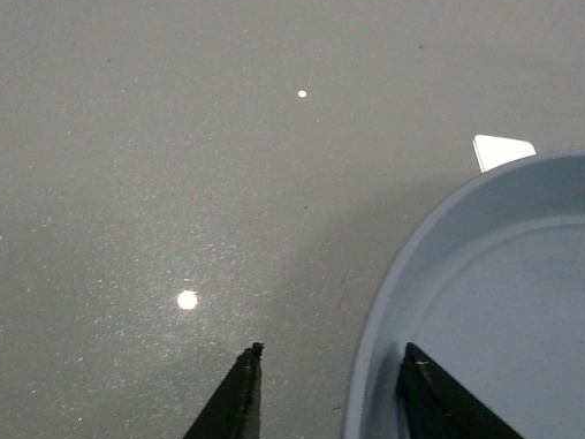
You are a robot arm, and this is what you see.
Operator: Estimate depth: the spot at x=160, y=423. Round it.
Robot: 10 centimeters
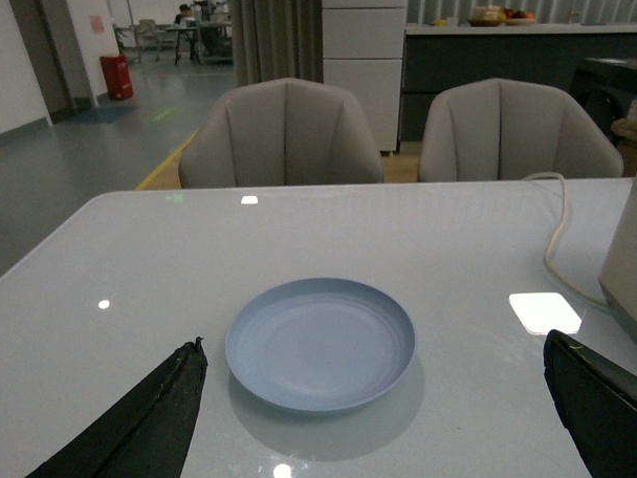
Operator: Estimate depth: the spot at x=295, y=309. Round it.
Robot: 51 centimeters
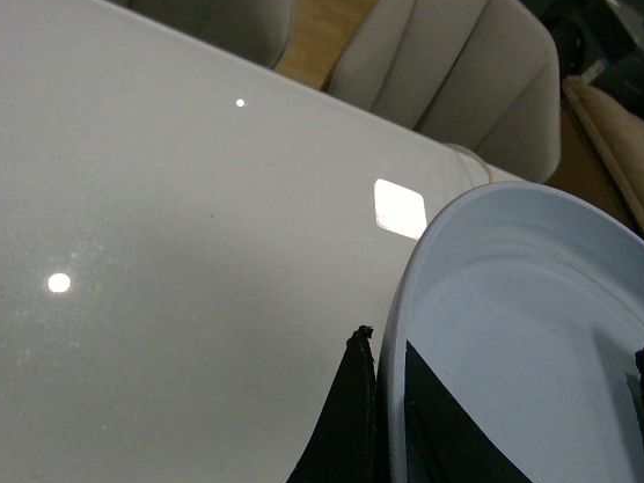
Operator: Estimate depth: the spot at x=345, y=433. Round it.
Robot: 7 centimeters
